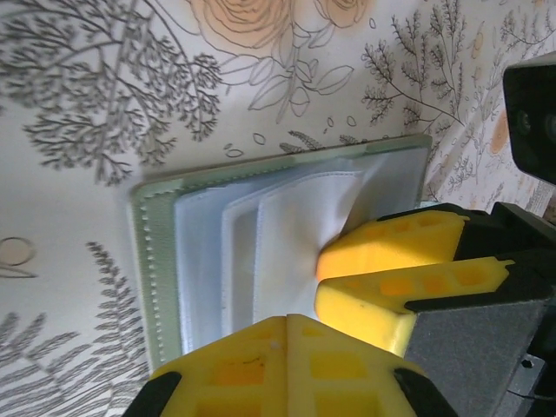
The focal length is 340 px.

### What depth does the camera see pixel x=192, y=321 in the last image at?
roughly 0.113 m

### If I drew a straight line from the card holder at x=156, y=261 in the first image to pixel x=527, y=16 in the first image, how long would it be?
roughly 0.278 m

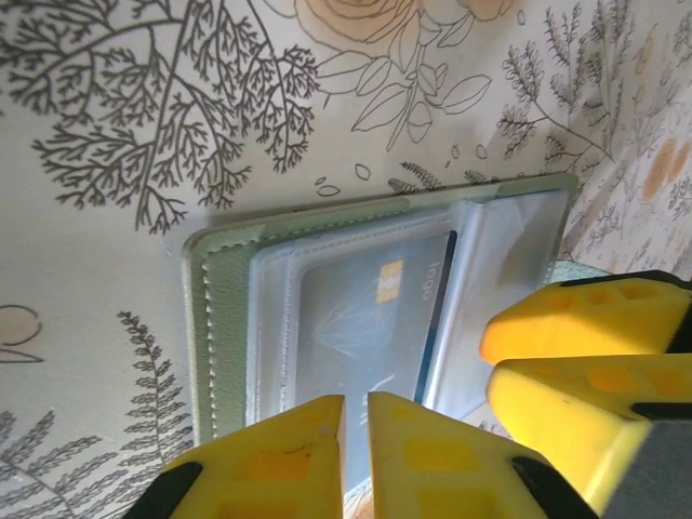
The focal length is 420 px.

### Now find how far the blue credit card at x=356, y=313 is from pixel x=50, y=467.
roughly 0.070 m

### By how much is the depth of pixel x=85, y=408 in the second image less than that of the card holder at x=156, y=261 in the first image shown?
0.024 m

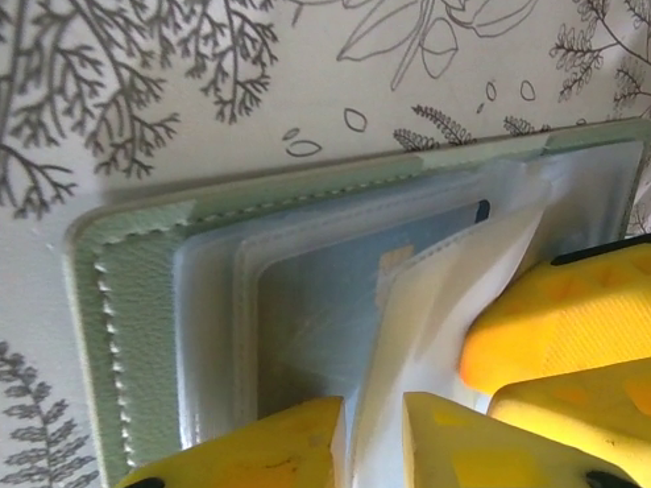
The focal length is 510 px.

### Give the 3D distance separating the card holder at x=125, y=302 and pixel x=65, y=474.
roughly 0.029 m

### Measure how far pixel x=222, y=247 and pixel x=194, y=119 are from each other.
roughly 0.018 m

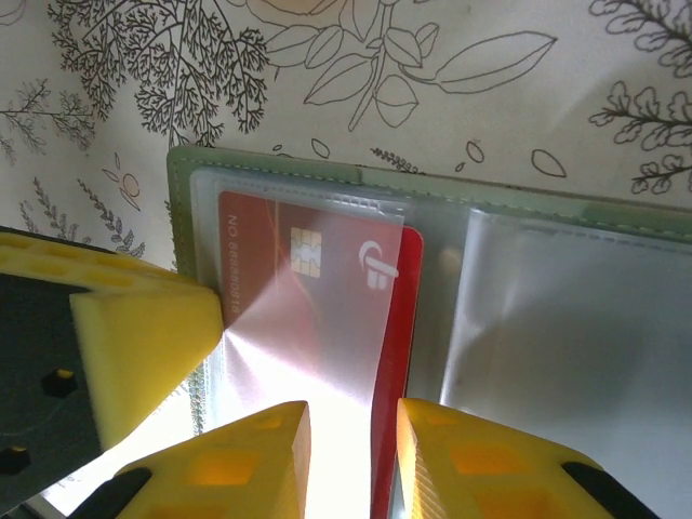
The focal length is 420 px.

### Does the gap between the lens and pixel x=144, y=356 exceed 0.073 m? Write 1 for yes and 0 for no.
1

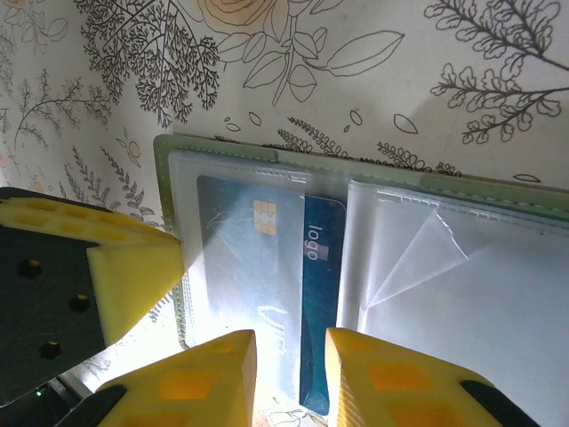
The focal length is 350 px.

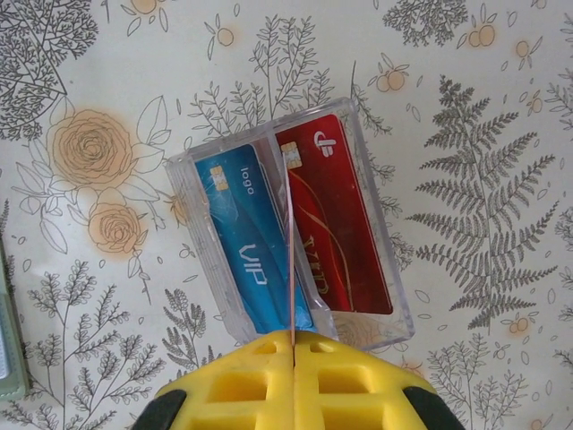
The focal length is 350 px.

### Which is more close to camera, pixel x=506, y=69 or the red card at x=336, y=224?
the red card at x=336, y=224

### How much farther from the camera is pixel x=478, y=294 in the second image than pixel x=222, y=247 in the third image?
0.072 m

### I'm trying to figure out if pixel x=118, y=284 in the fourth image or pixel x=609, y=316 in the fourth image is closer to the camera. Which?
pixel x=609, y=316 in the fourth image

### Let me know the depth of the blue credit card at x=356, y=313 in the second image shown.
roughly 0.109 m

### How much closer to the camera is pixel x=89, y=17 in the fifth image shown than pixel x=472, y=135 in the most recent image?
0.062 m

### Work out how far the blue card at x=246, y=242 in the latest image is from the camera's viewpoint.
roughly 0.152 m

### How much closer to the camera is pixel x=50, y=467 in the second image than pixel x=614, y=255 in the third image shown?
0.051 m

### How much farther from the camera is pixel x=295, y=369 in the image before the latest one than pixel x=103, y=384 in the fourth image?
0.042 m

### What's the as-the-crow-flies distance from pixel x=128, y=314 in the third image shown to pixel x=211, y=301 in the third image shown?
roughly 0.011 m

